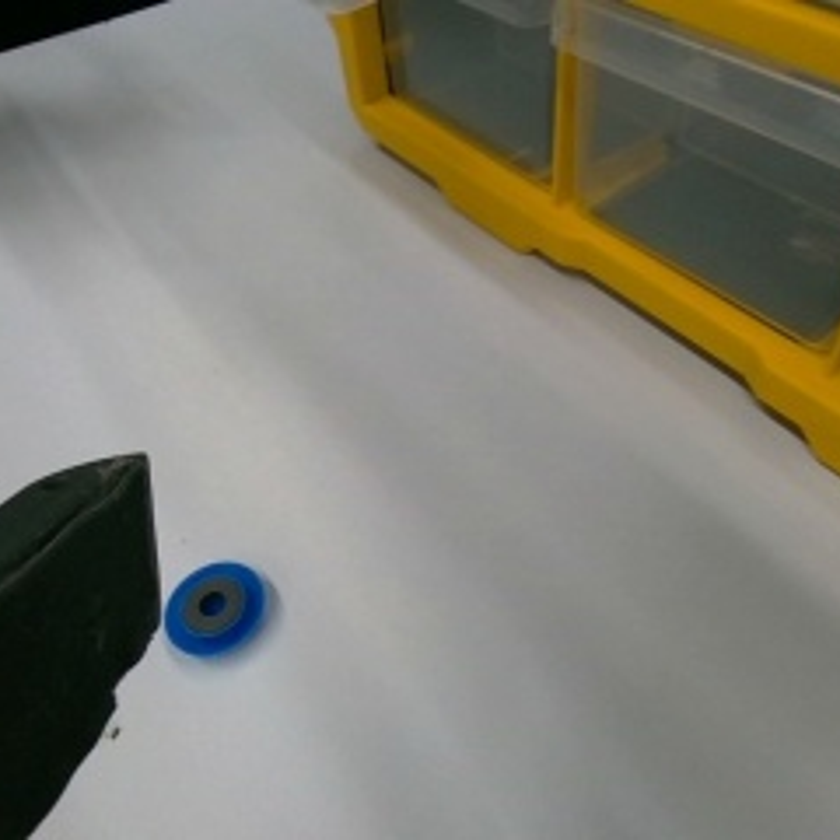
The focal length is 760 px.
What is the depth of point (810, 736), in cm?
19.0
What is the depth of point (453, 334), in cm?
29.0
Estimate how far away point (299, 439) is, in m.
0.263
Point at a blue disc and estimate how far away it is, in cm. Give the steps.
Position in the image: (218, 603)
Edge pixels: (215, 565), (215, 652)
Apparent size = 652 - 565 = 87 px
Real size ~ 2.6 cm
Depth = focal length * real size / apparent size = 760 * 2.6 / 87 = 22.7 cm
